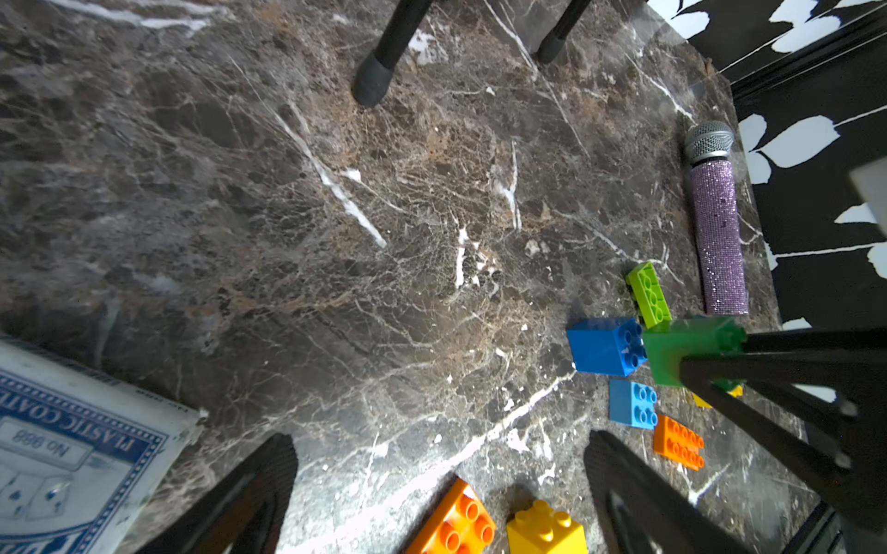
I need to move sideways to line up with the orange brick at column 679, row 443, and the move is 23.0 cm right.
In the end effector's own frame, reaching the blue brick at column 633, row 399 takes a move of 15.9 cm right, 11.2 cm down and 11.5 cm forward.
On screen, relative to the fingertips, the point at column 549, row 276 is higher.
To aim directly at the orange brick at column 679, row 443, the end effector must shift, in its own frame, down.
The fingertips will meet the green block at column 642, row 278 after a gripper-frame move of 20.3 cm right, 5.7 cm down and 20.5 cm forward.
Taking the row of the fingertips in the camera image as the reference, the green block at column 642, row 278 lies above it.
